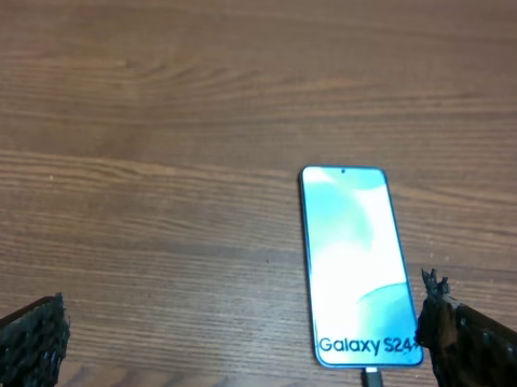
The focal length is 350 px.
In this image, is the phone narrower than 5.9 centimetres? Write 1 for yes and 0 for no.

0

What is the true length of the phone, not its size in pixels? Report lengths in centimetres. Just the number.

15.7

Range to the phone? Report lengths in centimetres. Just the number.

25.6

